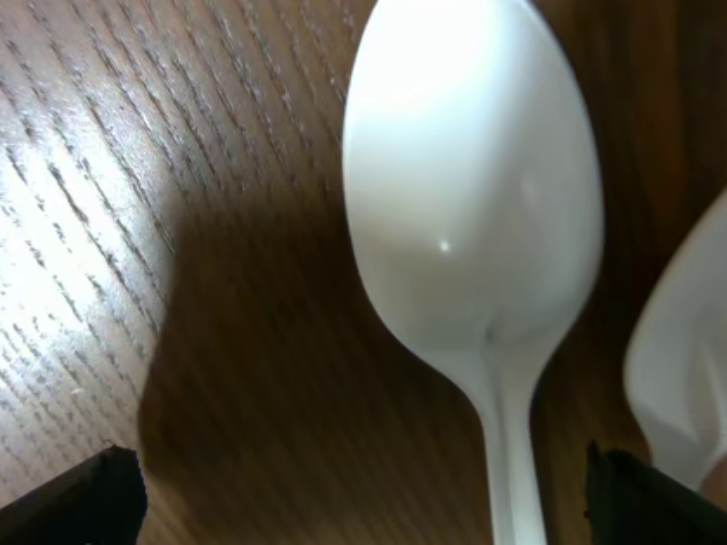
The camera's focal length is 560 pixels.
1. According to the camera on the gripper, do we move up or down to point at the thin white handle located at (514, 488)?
Down
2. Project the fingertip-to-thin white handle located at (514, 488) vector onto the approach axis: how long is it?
Around 0.009 metres
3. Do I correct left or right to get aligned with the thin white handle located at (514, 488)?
Right
